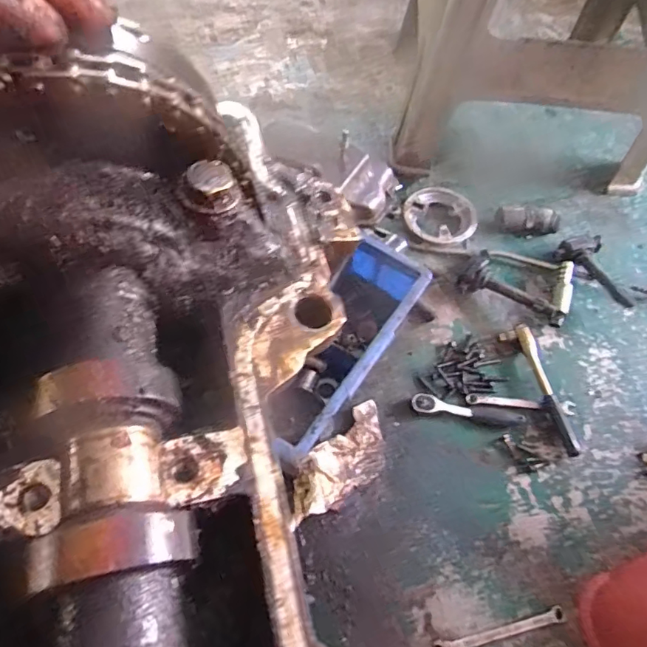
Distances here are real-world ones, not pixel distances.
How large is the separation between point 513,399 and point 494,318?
12.6cm

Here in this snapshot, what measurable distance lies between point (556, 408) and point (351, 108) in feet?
2.187

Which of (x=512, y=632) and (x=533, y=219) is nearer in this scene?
(x=512, y=632)

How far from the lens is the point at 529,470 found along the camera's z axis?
0.635 metres

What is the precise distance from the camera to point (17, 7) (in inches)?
4.20

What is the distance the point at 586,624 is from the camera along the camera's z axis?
0.531 meters

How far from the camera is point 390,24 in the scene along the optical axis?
1115 millimetres

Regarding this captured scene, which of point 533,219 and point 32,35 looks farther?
point 533,219

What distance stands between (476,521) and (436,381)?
0.188 meters

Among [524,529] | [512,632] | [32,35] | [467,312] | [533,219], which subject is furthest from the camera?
[533,219]

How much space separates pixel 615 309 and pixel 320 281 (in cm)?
73.7

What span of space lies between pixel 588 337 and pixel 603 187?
30.2 cm

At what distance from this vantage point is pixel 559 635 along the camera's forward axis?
53.7 cm

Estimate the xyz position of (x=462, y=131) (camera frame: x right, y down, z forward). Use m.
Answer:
(0.262, -0.360, 0.932)

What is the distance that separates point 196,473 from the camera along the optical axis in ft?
0.410

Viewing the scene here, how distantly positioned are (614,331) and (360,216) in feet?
1.373

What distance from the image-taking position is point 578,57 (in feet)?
2.333

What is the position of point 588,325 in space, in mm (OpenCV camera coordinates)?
(396, 3, 742)

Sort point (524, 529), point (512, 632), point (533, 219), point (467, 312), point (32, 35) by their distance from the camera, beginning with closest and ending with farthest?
1. point (32, 35)
2. point (512, 632)
3. point (524, 529)
4. point (467, 312)
5. point (533, 219)

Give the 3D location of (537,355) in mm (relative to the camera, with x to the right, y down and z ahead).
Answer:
(298, 45, 692)

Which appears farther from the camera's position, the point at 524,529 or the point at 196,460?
the point at 524,529

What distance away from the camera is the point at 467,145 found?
92.1 centimetres

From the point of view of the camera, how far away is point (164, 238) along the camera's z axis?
0.137m
